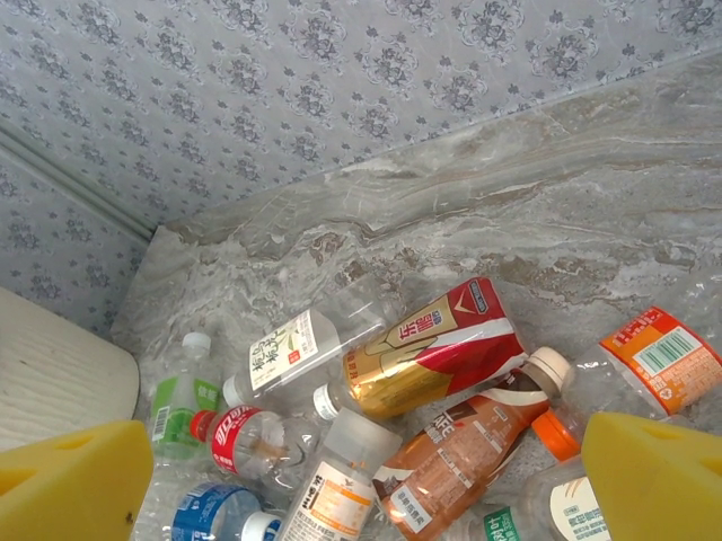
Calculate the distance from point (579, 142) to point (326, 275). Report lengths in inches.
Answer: 12.0 inches
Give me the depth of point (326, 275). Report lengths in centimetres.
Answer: 52.7 centimetres
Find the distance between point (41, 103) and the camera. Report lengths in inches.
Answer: 25.1 inches
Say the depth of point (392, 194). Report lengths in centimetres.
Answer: 54.1 centimetres
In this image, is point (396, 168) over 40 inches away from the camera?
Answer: no
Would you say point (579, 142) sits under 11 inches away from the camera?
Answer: no
